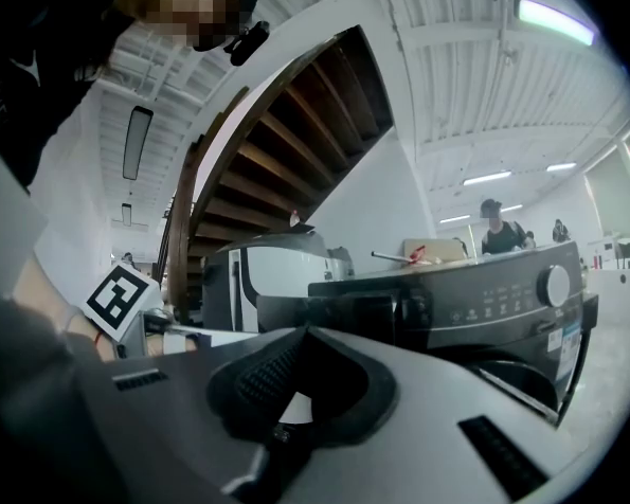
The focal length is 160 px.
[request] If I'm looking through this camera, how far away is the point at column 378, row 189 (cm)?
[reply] 172.8
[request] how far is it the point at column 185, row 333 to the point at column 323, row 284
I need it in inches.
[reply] 10.2
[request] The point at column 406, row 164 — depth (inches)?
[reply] 63.7
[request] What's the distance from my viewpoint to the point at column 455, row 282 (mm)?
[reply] 205
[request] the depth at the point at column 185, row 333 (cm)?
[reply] 10.8
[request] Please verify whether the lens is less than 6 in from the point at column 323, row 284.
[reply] No.
